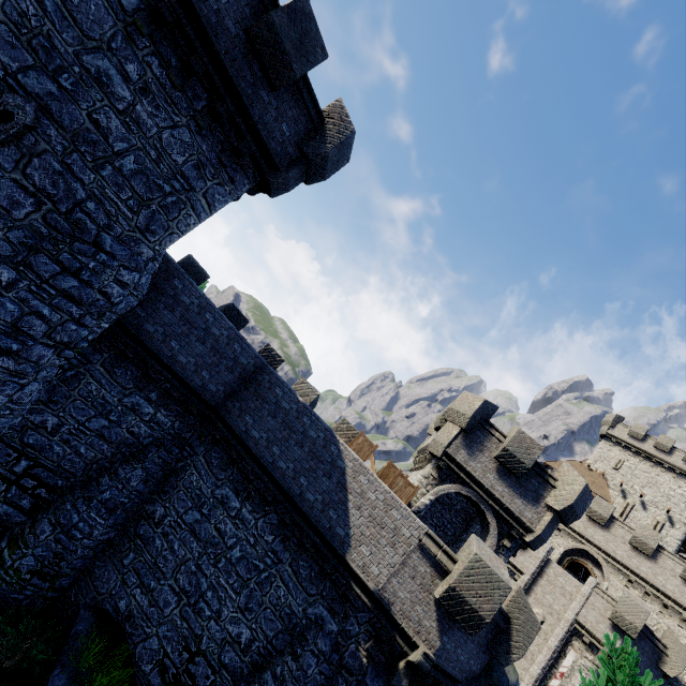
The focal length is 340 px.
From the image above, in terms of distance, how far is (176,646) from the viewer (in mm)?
10812

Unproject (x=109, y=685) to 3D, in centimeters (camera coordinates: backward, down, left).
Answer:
(-985, 984, 670)

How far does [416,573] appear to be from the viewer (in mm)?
10891

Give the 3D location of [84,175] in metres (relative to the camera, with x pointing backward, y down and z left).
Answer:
(-8.04, -3.93, 6.07)

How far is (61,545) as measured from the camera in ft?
35.4

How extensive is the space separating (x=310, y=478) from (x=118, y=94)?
11974mm

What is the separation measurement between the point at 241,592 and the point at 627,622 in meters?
23.9

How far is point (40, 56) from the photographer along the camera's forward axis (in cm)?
699

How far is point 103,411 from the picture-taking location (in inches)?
466

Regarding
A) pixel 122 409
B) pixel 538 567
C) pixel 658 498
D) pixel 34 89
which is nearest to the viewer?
pixel 34 89

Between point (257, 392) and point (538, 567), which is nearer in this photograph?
point (257, 392)

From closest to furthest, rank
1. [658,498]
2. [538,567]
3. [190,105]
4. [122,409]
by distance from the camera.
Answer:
[190,105]
[122,409]
[538,567]
[658,498]

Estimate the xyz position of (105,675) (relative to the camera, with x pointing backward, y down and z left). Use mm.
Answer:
(-9586, 9301, 6635)

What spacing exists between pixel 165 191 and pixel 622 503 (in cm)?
5050

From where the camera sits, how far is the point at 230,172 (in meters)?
9.88

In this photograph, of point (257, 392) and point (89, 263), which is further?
point (257, 392)

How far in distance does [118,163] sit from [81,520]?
10.9m

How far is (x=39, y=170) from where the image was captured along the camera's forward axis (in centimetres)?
758

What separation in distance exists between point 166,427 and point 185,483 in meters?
2.21

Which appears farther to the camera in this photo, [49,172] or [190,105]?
[190,105]

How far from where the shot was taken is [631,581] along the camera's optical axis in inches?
982

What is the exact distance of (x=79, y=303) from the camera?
28.3 ft

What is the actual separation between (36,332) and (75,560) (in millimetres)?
7855
